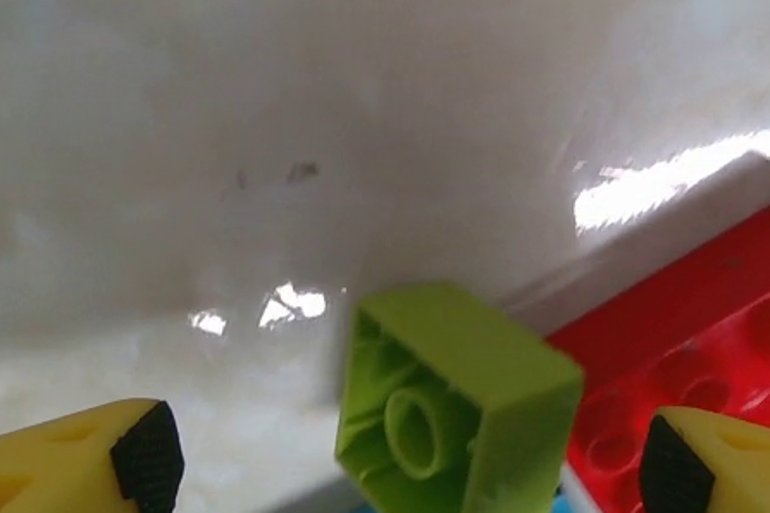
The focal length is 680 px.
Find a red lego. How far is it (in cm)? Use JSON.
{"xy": [760, 348], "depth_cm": 10.3}
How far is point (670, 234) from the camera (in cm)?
11.9
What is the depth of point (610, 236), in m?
0.12
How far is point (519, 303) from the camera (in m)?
0.12
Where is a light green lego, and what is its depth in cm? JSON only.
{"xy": [459, 451], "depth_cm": 9.6}
